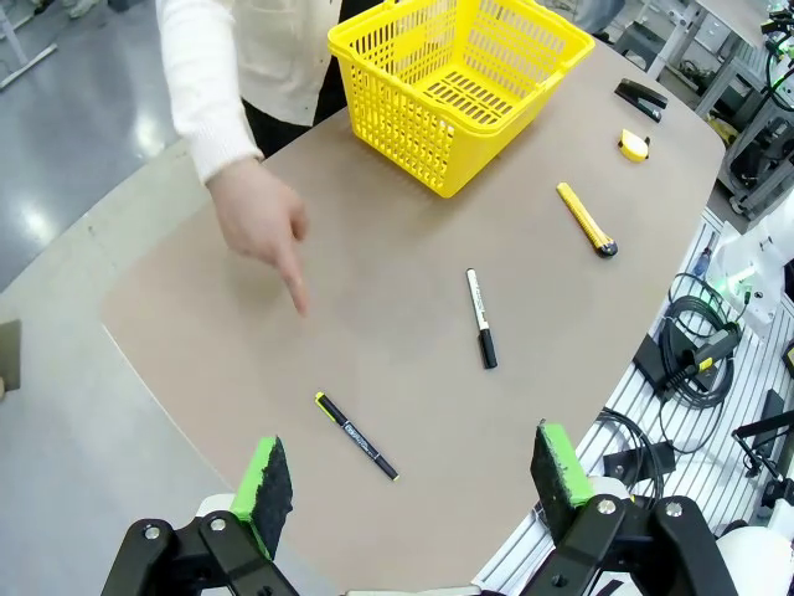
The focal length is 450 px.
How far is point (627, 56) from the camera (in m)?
2.166
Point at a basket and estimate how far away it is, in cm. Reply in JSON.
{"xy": [448, 77], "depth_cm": 74.8}
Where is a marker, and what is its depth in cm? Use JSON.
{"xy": [320, 397], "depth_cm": 50.7}
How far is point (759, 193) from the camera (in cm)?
179.0
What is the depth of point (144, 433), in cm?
123.5
